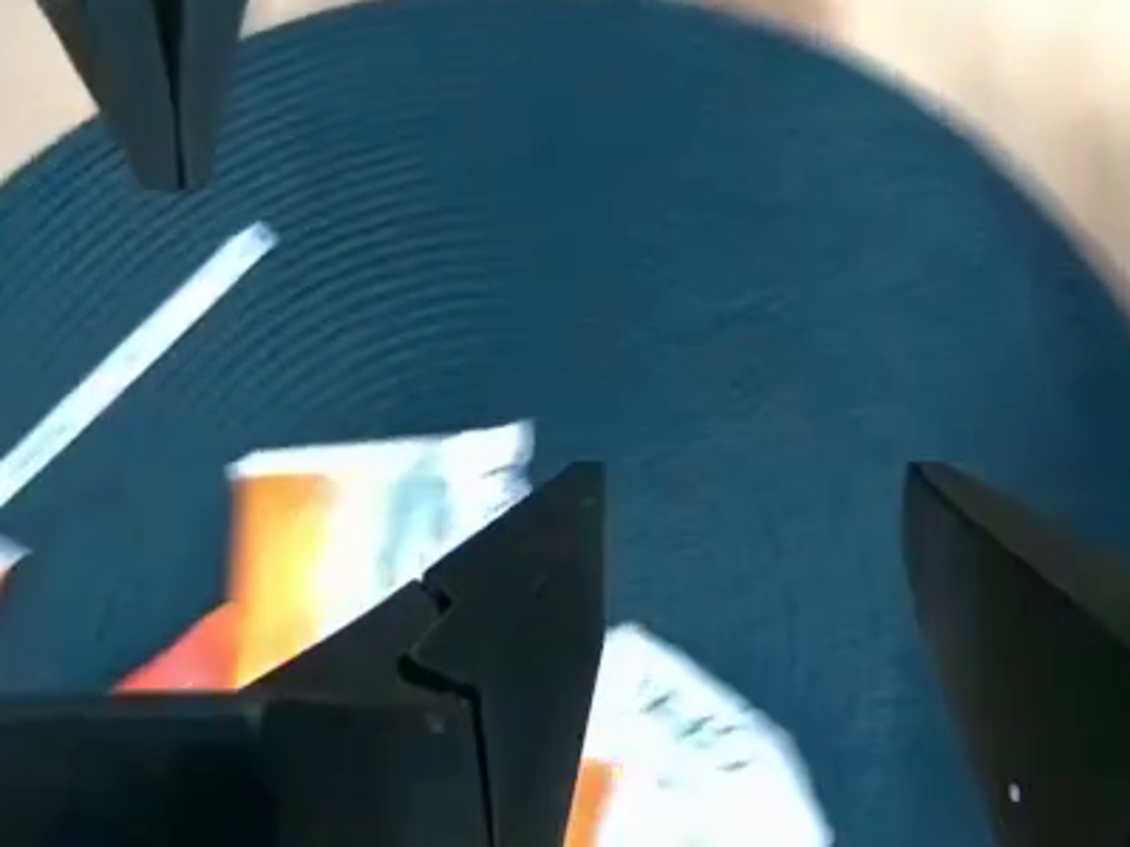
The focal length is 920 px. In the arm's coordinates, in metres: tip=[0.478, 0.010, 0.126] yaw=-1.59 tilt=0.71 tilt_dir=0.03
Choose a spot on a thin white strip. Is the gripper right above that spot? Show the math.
Thin white strip: at (244, 250)
Going straight down, the gripper lands at: (750, 586)
Error right in the picture ≈ -0.137 m
Error up in the picture ≈ 0.088 m
Picture right, in the arm's axes = (cos(yaw), sin(yaw)) = (cos(-1.59), sin(-1.59)) = (-0.019, -1.000)
Picture up, in the arm's axes = (-sin(yaw), cos(yaw)) = (1.000, -0.019)
Move = error right × picture right + error up × picture up = -0.137 × (-0.019, -1.000) + 0.088 × (1.000, -0.019) = (0.091, 0.135) m
Target = tip + move = (0.478, 0.010) + (0.091, 0.135) = (0.569, 0.145) m
Length of the move = √(0.091² + 0.135²) = 0.163 m
Lined up (within 0.02 m)? 0.163 ≥ 0.02, so no
